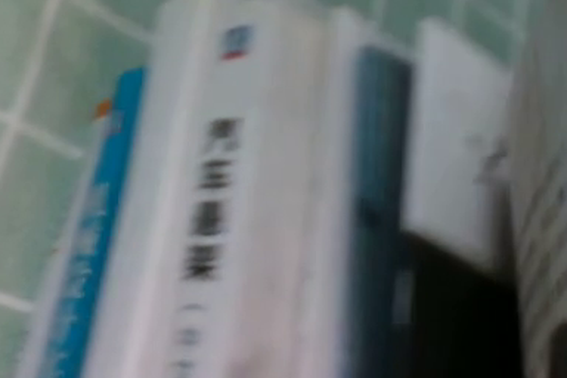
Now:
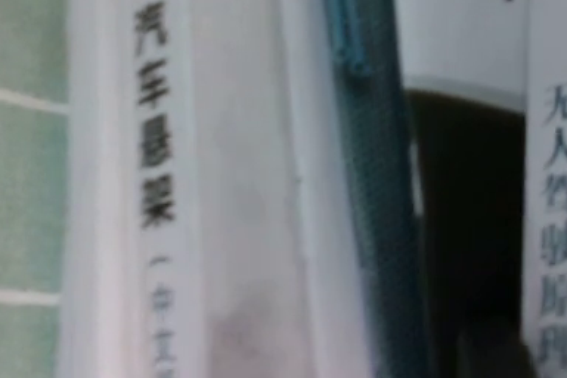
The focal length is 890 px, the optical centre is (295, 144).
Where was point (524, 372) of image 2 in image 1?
on the gripper
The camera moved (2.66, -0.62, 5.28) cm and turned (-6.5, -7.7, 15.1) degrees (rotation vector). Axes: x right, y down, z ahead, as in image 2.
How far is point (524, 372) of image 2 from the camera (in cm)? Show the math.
Same point in image 1: it moves with the camera, so can't triangulate
Estimated depth ≈ 9.8 cm
